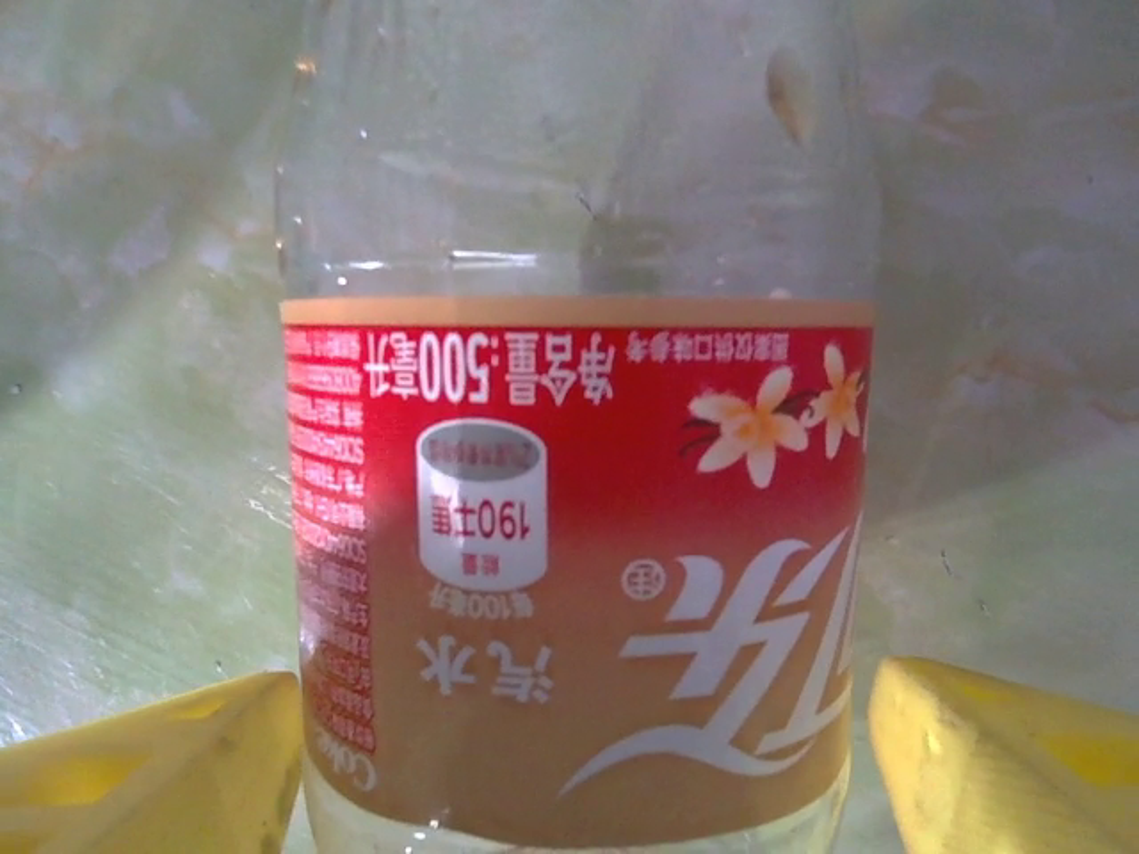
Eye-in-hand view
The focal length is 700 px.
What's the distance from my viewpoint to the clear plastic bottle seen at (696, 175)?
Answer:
10.5 cm.
